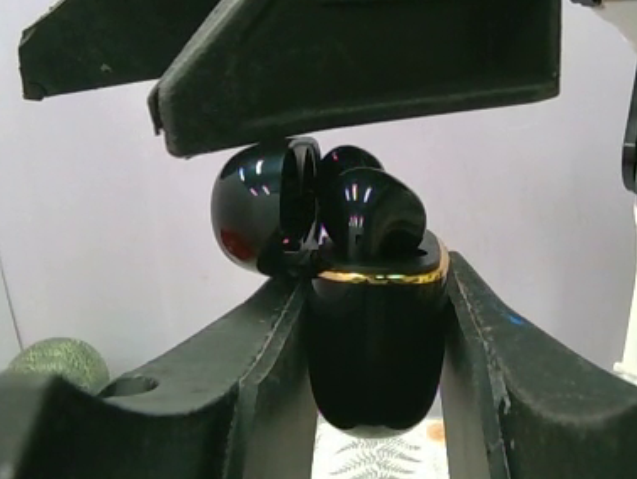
Need the camera-distance difference: point 406,161 minus point 273,78. Use cm. Digits only.
63.4
Say the depth of point 438,304. Use cm. Digits only.
11.6
How far away does point 546,338 sit from the point where this was shot in cm? Digits only.
9.3
Which of these two is further from the camera: point 471,441, point 449,76?
point 449,76
